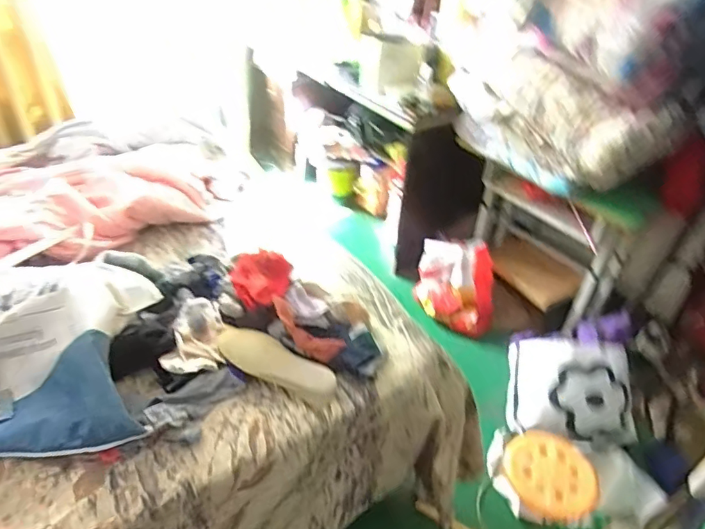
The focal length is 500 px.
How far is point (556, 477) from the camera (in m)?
1.298
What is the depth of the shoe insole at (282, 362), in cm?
95.0
